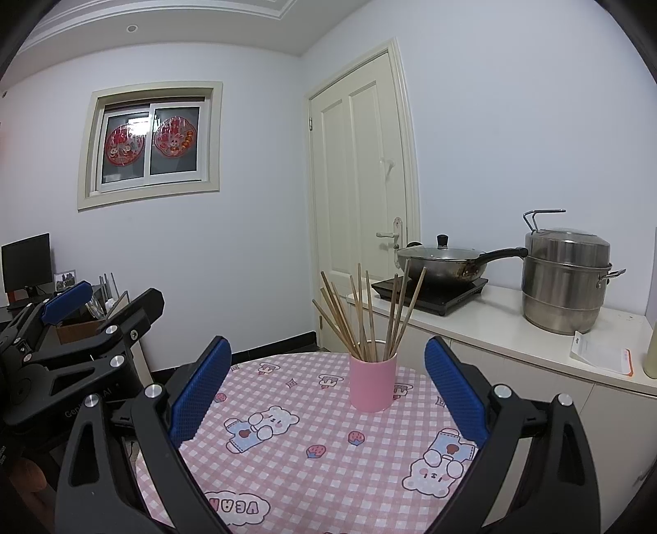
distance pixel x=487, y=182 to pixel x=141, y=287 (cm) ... 192.9
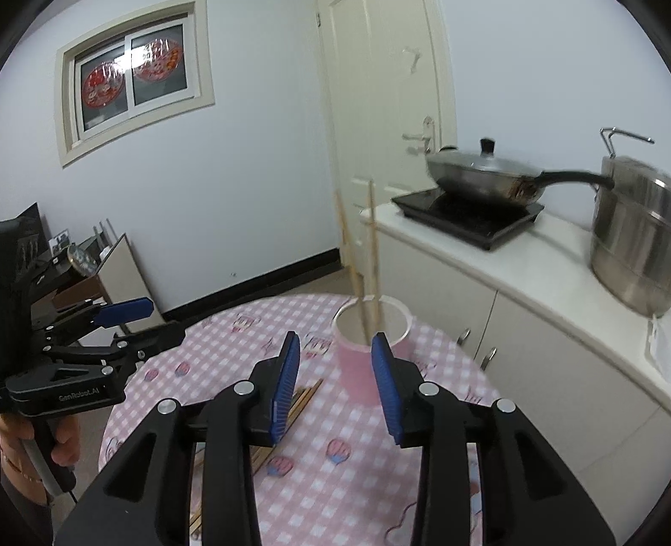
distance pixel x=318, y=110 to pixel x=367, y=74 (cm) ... 51.4
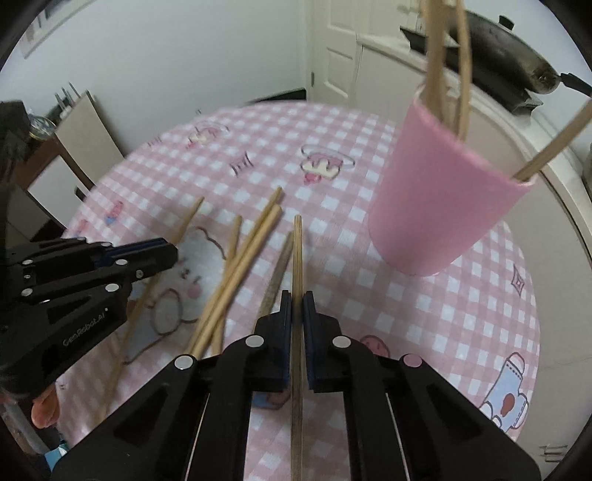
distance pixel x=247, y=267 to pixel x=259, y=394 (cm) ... 8.7
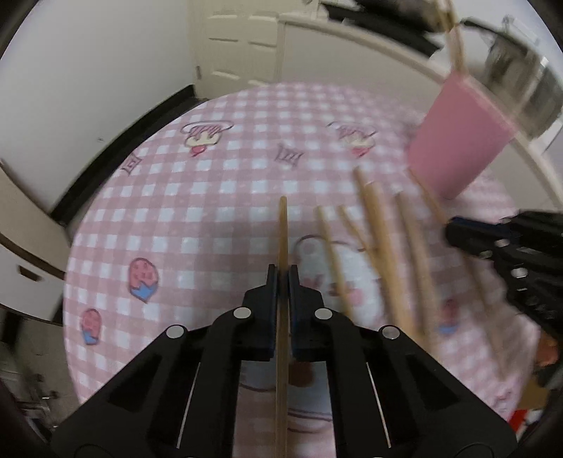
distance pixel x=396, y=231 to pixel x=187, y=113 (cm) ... 24.3
